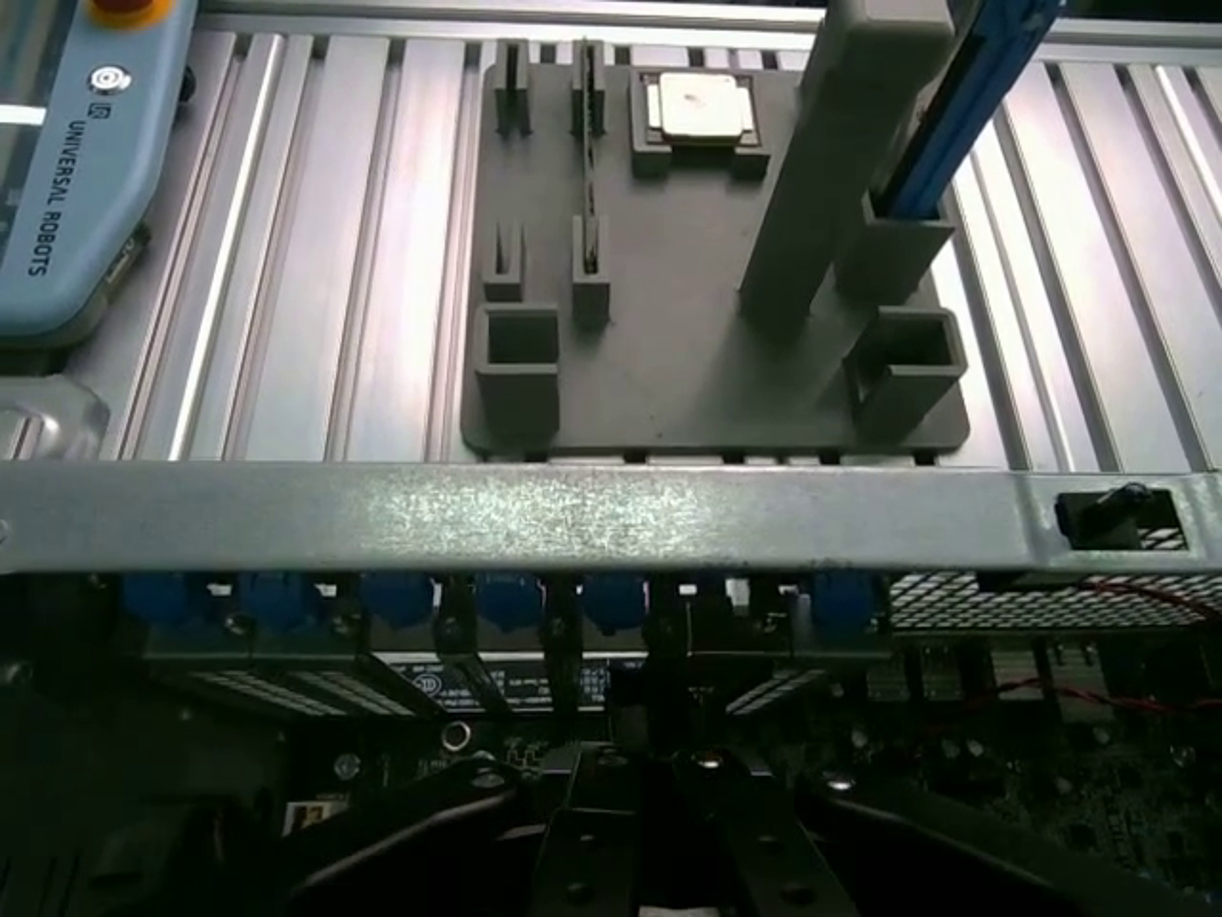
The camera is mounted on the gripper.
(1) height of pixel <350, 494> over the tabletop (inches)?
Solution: roughly 6.8 in
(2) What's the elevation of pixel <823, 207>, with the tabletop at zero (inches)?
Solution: roughly 2.9 in
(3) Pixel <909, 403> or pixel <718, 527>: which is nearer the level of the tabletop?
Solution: pixel <909, 403>
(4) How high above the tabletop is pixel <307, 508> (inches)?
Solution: roughly 6.8 in
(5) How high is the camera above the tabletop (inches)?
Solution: roughly 10.8 in
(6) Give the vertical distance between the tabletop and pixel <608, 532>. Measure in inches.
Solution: roughly 6.8 in
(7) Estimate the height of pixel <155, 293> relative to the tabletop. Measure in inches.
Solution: roughly 0.0 in
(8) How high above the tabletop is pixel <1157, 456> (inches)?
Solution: roughly 0.0 in
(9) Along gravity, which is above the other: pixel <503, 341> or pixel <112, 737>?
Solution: pixel <112, 737>
